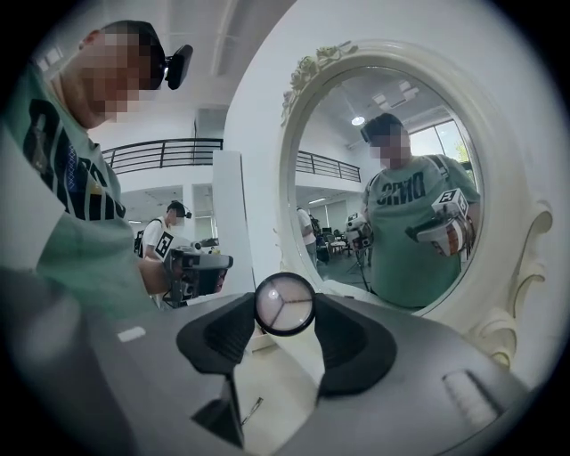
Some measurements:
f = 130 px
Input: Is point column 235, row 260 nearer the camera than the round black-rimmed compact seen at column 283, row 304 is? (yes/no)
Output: no
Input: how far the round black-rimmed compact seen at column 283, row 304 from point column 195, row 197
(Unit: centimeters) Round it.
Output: 363
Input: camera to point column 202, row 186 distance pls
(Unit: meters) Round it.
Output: 3.01
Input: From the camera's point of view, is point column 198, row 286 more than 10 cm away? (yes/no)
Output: yes
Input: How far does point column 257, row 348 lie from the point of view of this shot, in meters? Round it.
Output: 0.36
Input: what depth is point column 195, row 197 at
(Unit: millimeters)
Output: 2908
